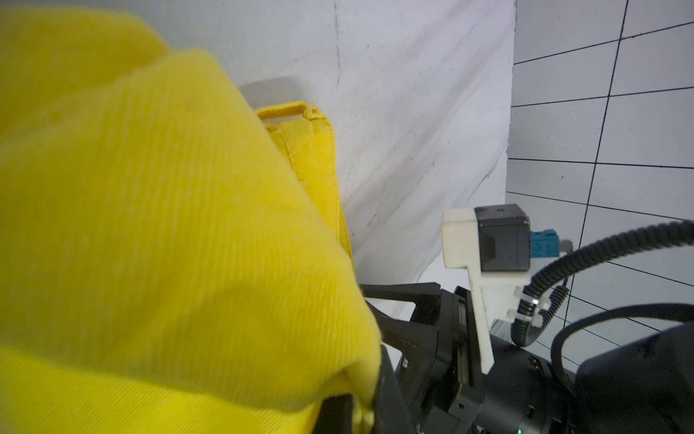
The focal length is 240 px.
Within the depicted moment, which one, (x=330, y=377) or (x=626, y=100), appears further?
(x=626, y=100)

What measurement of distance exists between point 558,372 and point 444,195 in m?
0.171

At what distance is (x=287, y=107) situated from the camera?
13.7cm

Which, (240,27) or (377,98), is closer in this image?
(240,27)

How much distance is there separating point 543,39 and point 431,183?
31.9 centimetres

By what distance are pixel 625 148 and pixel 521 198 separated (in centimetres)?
15.6

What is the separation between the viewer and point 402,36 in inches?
7.36

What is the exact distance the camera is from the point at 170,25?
108mm

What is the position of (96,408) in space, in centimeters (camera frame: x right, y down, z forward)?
(-9.9, 6.9, 9.3)

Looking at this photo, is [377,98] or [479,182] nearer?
[377,98]

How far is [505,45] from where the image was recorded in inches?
11.07

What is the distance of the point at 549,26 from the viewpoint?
1.168 feet

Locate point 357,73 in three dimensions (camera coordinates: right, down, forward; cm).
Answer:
(0.3, -9.4, 17.1)

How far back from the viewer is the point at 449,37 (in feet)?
0.720

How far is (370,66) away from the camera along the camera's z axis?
0.578 ft

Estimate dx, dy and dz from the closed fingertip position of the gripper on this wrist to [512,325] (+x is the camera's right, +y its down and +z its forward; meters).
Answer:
(0.101, 0.013, 0.058)

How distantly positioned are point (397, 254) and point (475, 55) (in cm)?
20.6

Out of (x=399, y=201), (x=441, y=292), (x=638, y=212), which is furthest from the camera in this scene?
(x=638, y=212)

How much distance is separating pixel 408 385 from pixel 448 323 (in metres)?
0.042

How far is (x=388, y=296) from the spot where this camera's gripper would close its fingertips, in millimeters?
98

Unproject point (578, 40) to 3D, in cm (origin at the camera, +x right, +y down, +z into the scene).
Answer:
(31.4, -23.0, 33.9)

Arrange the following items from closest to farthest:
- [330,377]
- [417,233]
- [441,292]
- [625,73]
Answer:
[330,377], [441,292], [417,233], [625,73]

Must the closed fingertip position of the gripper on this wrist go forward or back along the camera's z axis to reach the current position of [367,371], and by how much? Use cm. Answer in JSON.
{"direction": "back", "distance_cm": 2.0}

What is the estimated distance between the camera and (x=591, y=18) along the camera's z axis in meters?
0.322

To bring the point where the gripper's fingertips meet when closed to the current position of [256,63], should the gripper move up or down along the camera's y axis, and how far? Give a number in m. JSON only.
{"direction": "up", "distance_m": 0.128}

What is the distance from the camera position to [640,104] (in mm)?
314

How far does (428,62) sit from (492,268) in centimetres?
17.2
